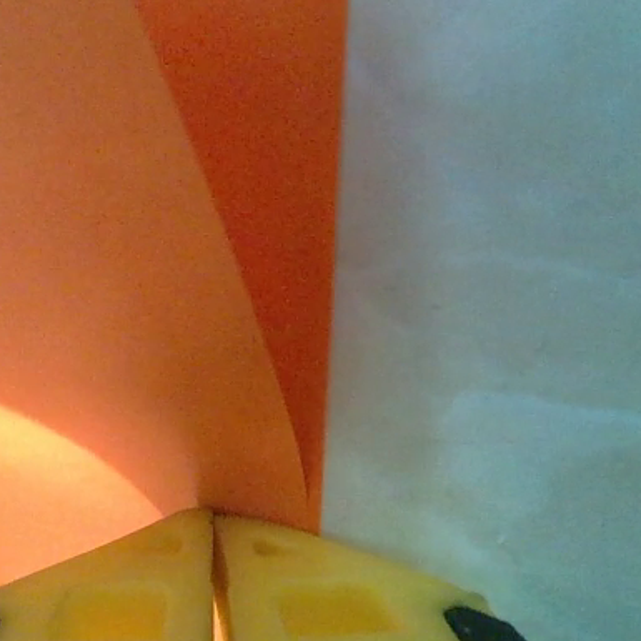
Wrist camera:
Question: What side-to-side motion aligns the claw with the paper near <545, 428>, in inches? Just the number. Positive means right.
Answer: 1.1

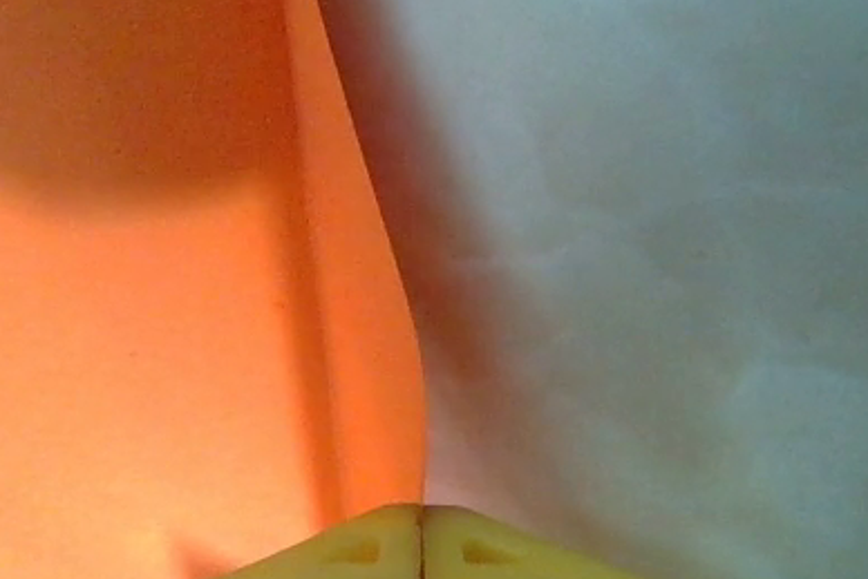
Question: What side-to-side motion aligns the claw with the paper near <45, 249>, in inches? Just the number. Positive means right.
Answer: -1.9

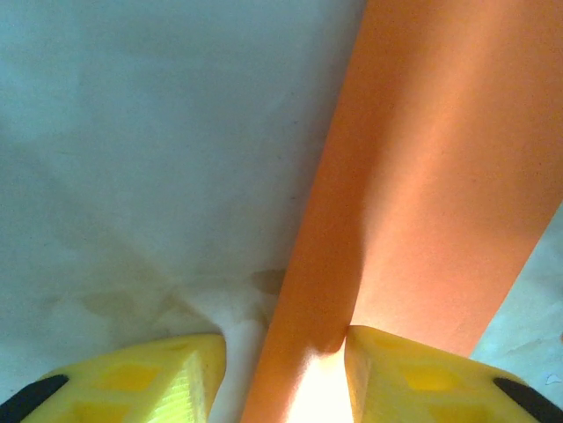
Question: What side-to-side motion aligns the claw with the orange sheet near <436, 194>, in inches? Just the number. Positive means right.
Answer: 1.5

